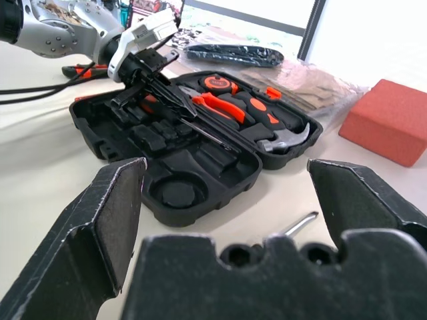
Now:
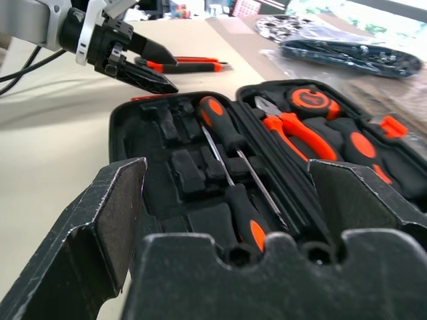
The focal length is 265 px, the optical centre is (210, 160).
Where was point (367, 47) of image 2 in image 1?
[247, 47]
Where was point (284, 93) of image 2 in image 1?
[198, 81]
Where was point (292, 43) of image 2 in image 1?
[194, 47]
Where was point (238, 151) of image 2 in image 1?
[181, 120]
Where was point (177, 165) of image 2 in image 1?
[140, 134]
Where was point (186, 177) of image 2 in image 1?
[150, 140]
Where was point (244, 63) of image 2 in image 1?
hidden
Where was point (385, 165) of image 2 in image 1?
[273, 114]
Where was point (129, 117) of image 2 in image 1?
[84, 111]
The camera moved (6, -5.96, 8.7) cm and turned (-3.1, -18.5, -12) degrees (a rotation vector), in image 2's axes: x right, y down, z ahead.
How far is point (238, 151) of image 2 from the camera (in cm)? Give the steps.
In image 1: (181, 120)
Lens distortion: small
Without the rotation = (181, 120) rotated by (3.1, 18.5, 12) degrees = (278, 108)
Parallax in y = 108 - 151 = -43 px
Pixels from centre = 108 - 160 = -52 px
Depth = (focal length * move down - pixels from centre * move ahead) / parallax = (265 * (-5.96) - (-52) * 8.7) / (-43) = (-1579.4 - (-452.4)) / (-43) = -1127 / (-43) = 26.2 cm
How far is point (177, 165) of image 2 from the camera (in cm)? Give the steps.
In image 1: (140, 134)
Lens distortion: small
Without the rotation = (140, 134) rotated by (3.1, 18.5, 12) degrees = (235, 115)
Parallax in x = 235 - 177 = 58 px
Pixels from centre = 235 - 210 = 25 px
Depth = (focal length * move right - pixels from centre * move ahead) / parallax = (265 * 6 - 25 * 8.7) / 58 = (1590 - 217.5) / 58 = 1372.5 / 58 = 23.7 cm
